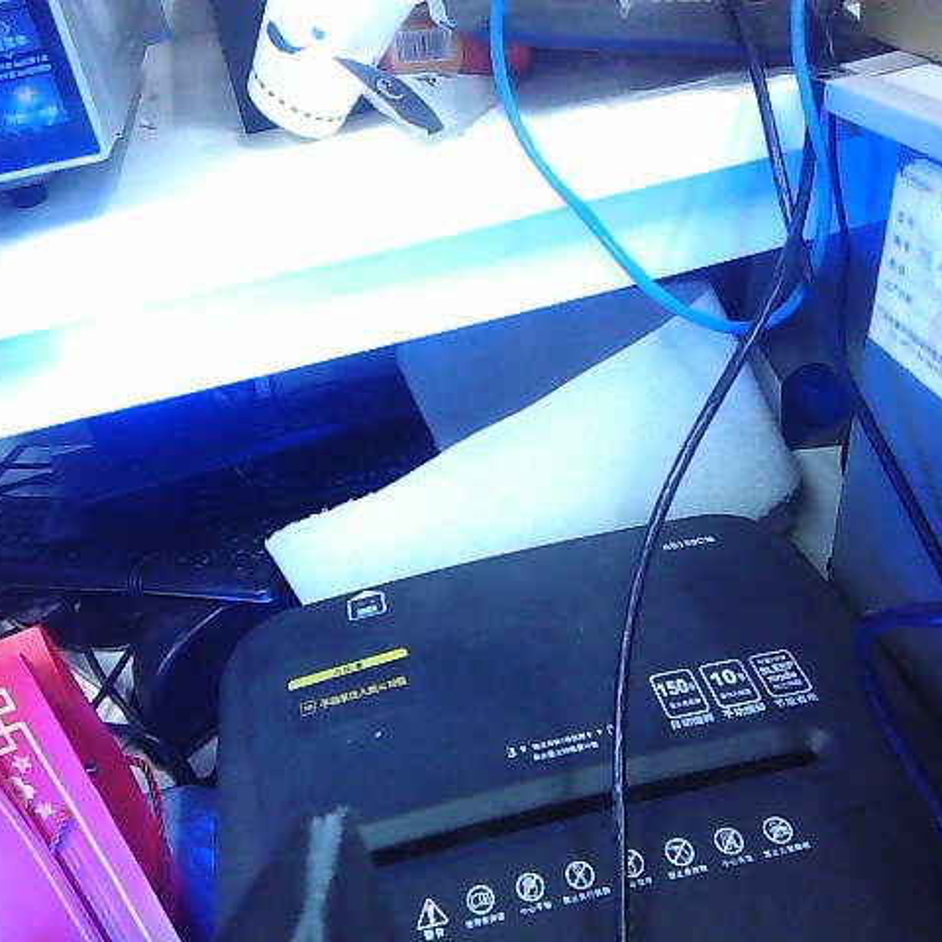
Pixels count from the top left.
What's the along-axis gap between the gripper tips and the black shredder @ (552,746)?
9.2 inches from the fingertips.
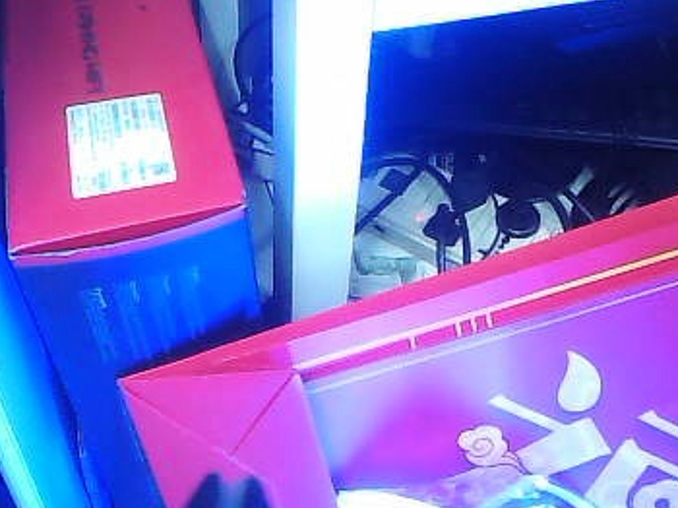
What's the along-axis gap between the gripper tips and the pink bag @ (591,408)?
11.7 inches from the fingertips.
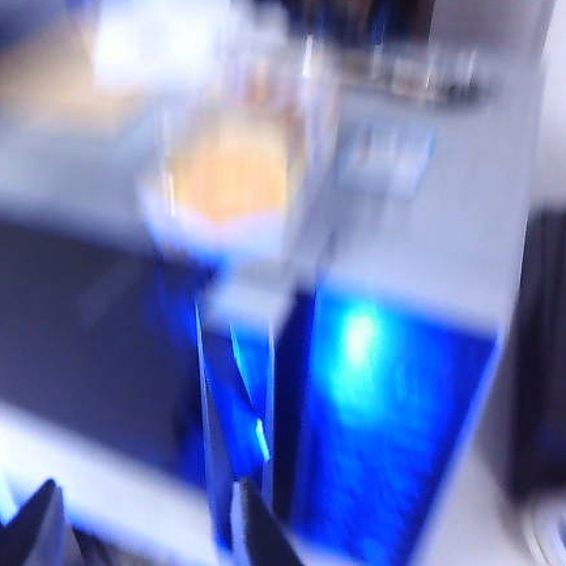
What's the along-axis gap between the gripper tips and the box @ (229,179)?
7.0 inches from the fingertips.
